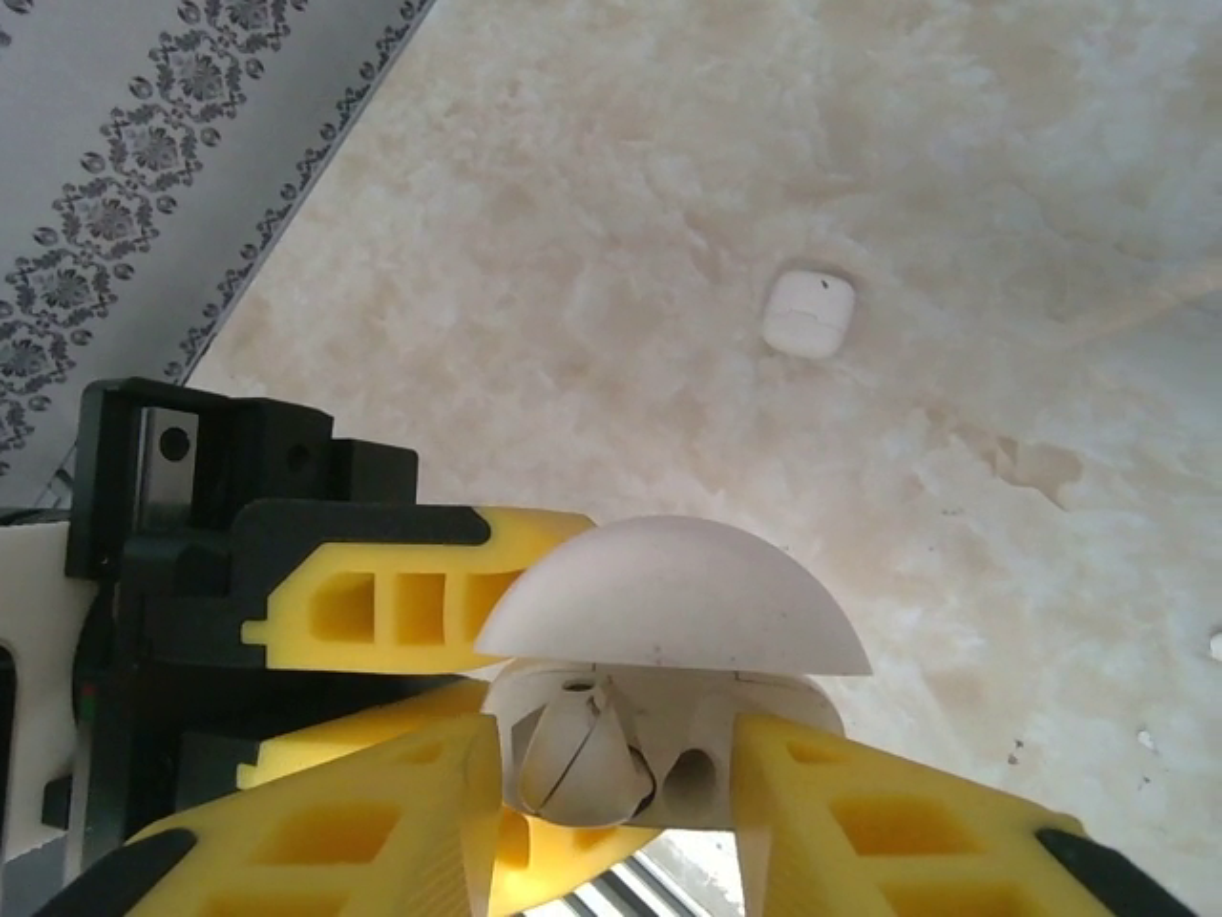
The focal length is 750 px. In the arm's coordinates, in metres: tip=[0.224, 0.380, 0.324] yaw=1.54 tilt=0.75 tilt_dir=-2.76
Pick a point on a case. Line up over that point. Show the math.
Case: pixel (802, 705)
Going straight down, the gripper lands at: (616, 750)
Error right in the picture ≈ 0.022 m
Error up in the picture ≈ 0.005 m
Picture right, in the arm's axes = (cos(yaw), sin(yaw)) = (cos(1.54), sin(1.54)) = (0.031, 1.000)
Picture up, in the arm's axes = (-sin(yaw), cos(yaw)) = (-1.000, 0.031)
Move = error right × picture right + error up × picture up = 0.022 × (0.031, 1.000) + 0.005 × (-1.000, 0.031) = (-0.004, 0.022) m
Target = tip + move = (0.224, 0.380) + (-0.004, 0.022) = (0.220, 0.402) m
Length of the move = √((-0.004)² + 0.022²) = 0.022 m
Lined up before moving (within 0.02 m)? 0.022 ≥ 0.02, so no
